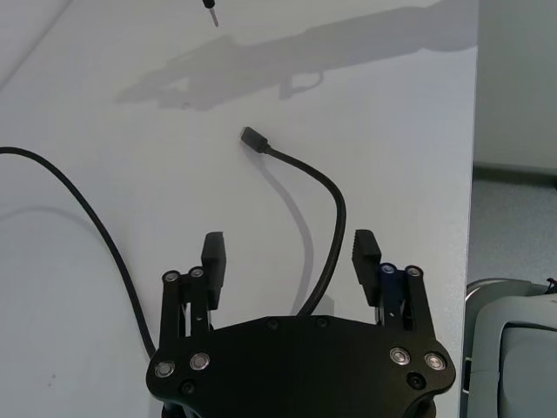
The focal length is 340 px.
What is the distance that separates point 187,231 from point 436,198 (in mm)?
182

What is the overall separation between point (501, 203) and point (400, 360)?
107.5cm

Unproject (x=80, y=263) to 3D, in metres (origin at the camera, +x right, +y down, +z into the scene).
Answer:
(-0.149, 0.040, 0.257)

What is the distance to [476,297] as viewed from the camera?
832 mm

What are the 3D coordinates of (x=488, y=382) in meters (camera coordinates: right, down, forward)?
(0.374, 0.305, 0.600)

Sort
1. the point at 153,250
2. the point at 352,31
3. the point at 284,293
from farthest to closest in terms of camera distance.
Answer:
the point at 352,31 > the point at 153,250 > the point at 284,293

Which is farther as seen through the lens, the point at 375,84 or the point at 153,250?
the point at 375,84

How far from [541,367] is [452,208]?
1.686 ft

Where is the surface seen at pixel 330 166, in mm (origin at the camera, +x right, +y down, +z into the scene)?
(41, -34, 269)

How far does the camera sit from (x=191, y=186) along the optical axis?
0.915 ft

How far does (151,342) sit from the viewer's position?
0.704ft

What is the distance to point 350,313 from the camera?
0.689 feet

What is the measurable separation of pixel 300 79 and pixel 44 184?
0.258 metres

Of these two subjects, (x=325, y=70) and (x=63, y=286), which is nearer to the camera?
(x=63, y=286)

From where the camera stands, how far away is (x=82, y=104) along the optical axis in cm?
37.0

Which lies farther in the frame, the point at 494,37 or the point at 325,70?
the point at 494,37

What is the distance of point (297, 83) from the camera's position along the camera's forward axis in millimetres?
328

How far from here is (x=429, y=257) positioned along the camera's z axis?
0.219 meters

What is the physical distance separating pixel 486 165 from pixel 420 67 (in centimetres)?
78.9

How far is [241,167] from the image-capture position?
0.924 ft

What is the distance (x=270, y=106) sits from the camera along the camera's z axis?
1.037 feet

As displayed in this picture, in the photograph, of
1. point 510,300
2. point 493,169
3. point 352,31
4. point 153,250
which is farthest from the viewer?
point 493,169

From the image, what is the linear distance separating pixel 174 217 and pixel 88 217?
77 millimetres
